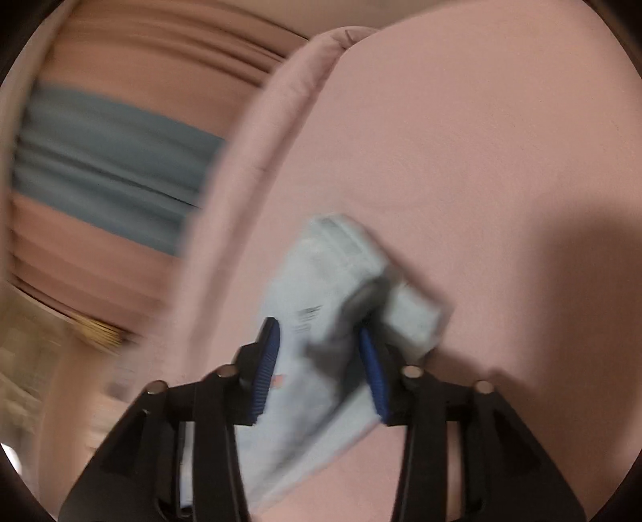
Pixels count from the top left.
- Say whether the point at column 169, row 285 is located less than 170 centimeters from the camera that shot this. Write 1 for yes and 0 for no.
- 1
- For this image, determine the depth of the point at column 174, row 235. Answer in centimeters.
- About 124.1 centimeters from the camera.
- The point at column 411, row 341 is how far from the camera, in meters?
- It's roughly 0.111 meters from the lens.
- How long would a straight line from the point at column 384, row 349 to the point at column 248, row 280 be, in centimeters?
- Best guess: 32.8 centimeters.
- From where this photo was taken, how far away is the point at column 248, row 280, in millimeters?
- The camera is 385 millimeters from the point at column 248, row 280.
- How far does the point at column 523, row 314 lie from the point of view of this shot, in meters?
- Roughly 0.081 meters.
